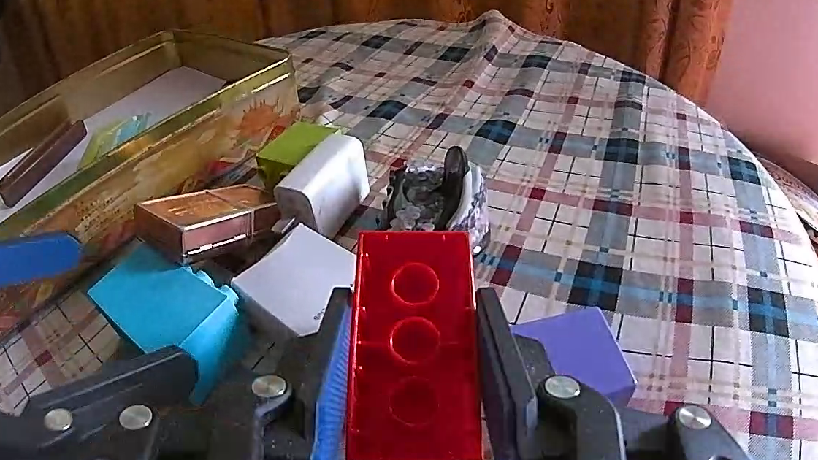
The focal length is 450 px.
<question>Toward the red translucent brick at (x=415, y=409), does the small green block at (x=293, y=145) need to move up or down in the image?</question>
<answer>down</answer>
<question>Is the white charger at (x=326, y=185) less than 20 mm in width? True or false?</question>
<answer>false</answer>
<question>Measured from the camera's view, what's the offset of the red translucent brick at (x=415, y=409) from the white charger at (x=326, y=185) in left/right, up/down and forward/back? I need it in mm. Count right and up and forward as positive.</question>
<answer>(39, -55, -101)</answer>
<question>To be at the red translucent brick at (x=415, y=409), must the small green block at (x=293, y=145) go farther from the camera or closer to it?</question>
<answer>closer</answer>
